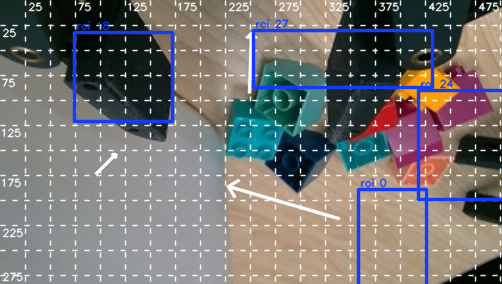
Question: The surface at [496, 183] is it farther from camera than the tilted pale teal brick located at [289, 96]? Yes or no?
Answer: Yes.

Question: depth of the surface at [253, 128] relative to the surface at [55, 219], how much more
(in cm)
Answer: by 10.2 centimeters

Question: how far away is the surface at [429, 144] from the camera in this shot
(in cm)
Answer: Estimated at 20.4 centimeters.

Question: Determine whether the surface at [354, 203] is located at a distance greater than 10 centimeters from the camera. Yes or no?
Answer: Yes.

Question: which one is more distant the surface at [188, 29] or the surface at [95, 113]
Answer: That's the surface at [188, 29].

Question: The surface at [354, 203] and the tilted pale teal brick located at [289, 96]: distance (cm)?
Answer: About 14.8 centimeters, straight-line.

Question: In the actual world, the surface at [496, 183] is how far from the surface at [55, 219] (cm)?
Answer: ~34.8 centimeters

